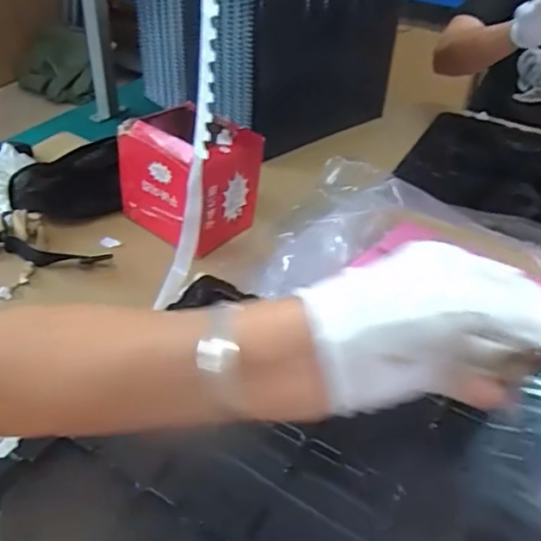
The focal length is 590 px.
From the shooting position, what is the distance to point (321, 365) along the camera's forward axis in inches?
10.42

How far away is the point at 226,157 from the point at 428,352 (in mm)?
502

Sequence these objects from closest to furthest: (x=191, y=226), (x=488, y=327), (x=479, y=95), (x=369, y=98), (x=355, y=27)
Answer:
(x=488, y=327) → (x=191, y=226) → (x=355, y=27) → (x=369, y=98) → (x=479, y=95)

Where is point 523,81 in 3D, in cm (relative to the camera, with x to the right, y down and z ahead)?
(46.9, -35.1, 111.6)

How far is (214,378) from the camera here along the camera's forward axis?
278 mm

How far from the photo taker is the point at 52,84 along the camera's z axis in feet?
7.25

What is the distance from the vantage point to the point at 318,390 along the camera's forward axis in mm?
271

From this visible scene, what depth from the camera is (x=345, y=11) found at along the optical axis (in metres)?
0.98

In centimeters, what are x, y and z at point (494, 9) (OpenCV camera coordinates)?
(41.1, -47.9, 110.1)

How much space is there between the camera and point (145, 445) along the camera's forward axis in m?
0.44

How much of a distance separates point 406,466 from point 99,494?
8.74 inches

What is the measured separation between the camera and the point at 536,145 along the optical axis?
1107mm

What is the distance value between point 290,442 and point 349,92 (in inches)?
31.51

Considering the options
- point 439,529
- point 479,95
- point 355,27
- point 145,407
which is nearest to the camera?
point 145,407

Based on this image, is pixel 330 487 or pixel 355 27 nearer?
pixel 330 487

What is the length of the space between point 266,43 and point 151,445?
0.79 metres

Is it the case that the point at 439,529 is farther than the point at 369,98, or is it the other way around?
the point at 369,98

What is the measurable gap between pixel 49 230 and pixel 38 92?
172.4 cm

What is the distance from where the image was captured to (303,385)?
0.27 metres

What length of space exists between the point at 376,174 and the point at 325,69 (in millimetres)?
373

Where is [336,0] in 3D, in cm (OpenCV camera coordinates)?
(10.6, -43.4, 95.6)

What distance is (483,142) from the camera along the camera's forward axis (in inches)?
43.36

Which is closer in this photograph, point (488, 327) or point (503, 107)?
point (488, 327)
